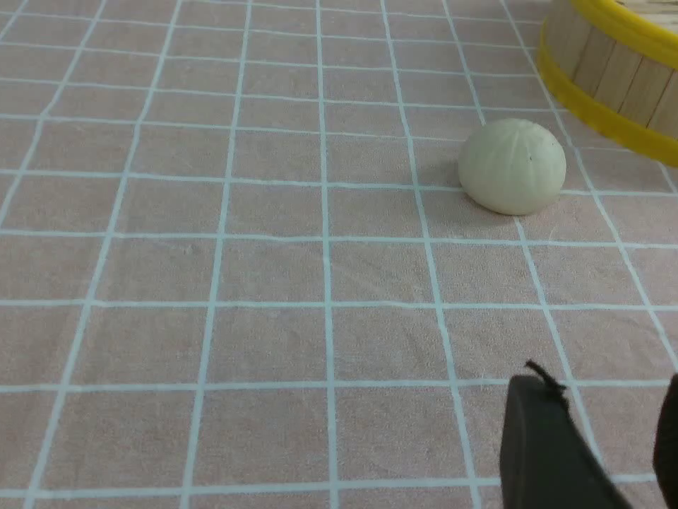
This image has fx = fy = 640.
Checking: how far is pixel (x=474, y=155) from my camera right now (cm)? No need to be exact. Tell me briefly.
The depth of pixel (x=474, y=155) is 31 cm.
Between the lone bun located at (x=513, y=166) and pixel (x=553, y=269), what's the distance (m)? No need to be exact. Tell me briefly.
Between the lone bun located at (x=513, y=166) and pixel (x=553, y=269), the distance is 0.05 m.
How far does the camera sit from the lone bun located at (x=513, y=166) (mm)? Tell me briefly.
In camera coordinates, the lone bun located at (x=513, y=166) has a depth of 297 mm.
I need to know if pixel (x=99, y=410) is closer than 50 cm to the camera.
Yes.
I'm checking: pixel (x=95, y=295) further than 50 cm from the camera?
No.
